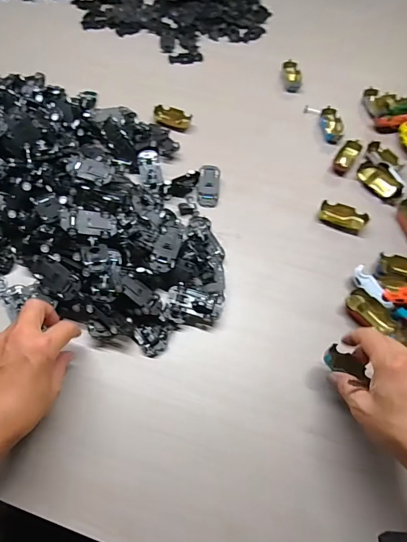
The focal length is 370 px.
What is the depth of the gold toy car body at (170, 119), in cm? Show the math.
Opposite edges: (153, 113), (191, 124)
Actual span ≈ 6.5 cm
Apparent span = √((191 − 153)² + (124 − 113)²) = 40 px
Distance from the camera = focal length × actual span / apparent span = 370 × 6.5 / 40 = 60.1 cm
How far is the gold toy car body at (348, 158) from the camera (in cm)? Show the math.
Opposite edges: (357, 140), (335, 174)
Actual span ≈ 6.3 cm
Apparent span = √((357 − 335)² + (174 − 140)²) = 40 px
Distance from the camera = focal length × actual span / apparent span = 370 × 6.3 / 40 = 58.3 cm
